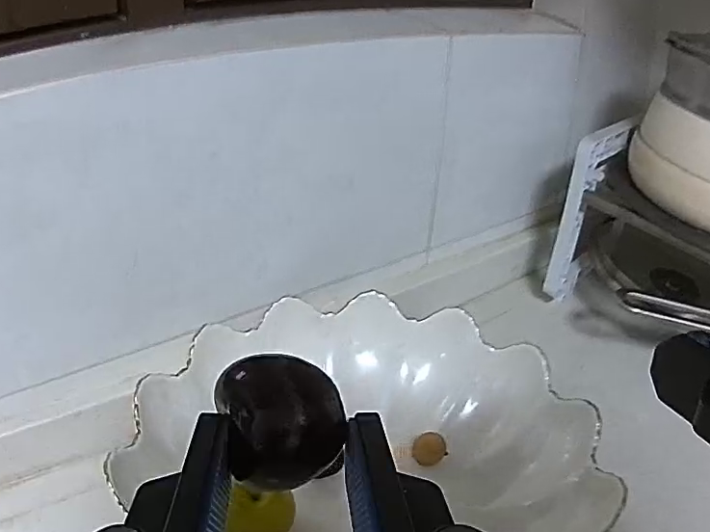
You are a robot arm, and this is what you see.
Operator: If depth is the z coordinate along the optical axis, pointing away from the lens, is the depth of the green fruit at (258, 518) higher than that of the dark glossy grape at (285, 413)?
Robot: yes
Operator: Which side of the frame, right or left, is free of the white scalloped bowl at (521, 474)?
Robot: left
Operator: If I pad the canvas so the white scalloped bowl at (521, 474) ends up centred, which side needs no padding, left or right?
Robot: left
Operator: In a re-render with exponential distance fog, which would show stronger contrast, the green fruit at (258, 518) or the dark glossy grape at (285, 413)?
Robot: the dark glossy grape
